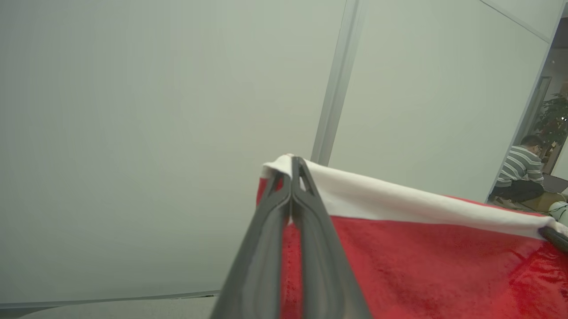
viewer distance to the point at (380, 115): 61 cm
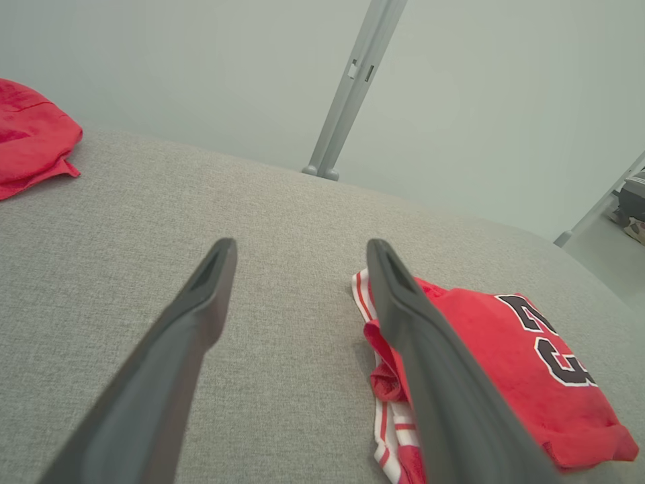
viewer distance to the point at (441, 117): 76 cm
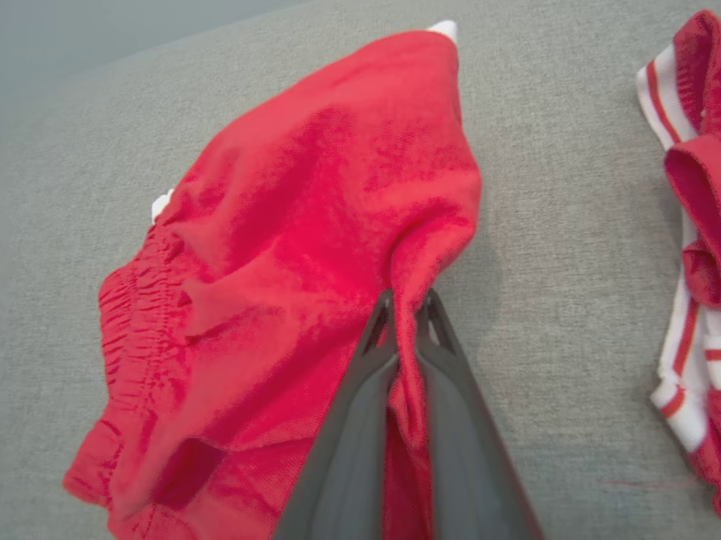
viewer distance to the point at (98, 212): 23 cm
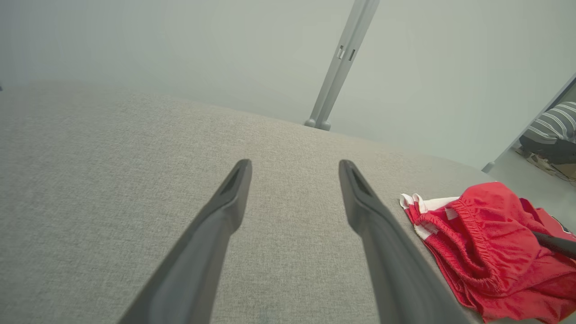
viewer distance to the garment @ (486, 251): 23 cm
